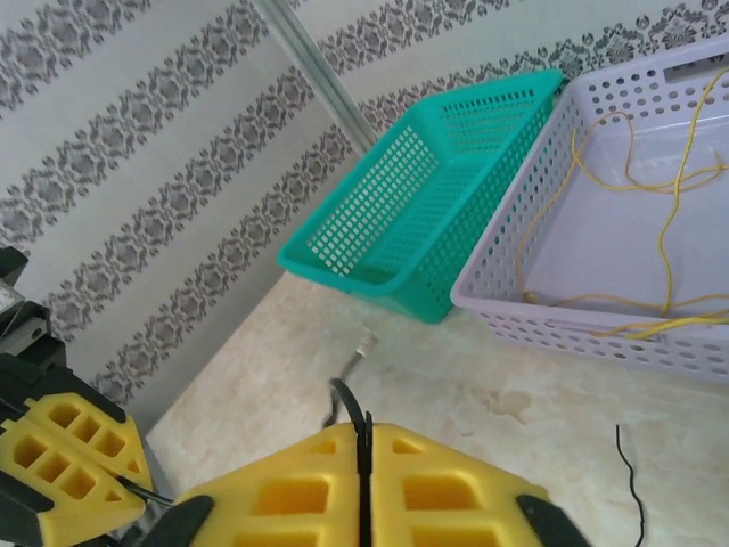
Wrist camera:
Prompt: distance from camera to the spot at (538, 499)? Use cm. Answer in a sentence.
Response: From the viewpoint of this photo, the spot at (538, 499) is 6.3 cm away.

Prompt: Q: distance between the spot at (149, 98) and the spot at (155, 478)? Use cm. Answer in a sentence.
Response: The distance separating the spot at (149, 98) and the spot at (155, 478) is roughly 56.8 cm.

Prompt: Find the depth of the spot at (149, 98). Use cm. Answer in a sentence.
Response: The camera sees the spot at (149, 98) at a depth of 70.2 cm.

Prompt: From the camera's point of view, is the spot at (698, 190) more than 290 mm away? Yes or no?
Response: Yes

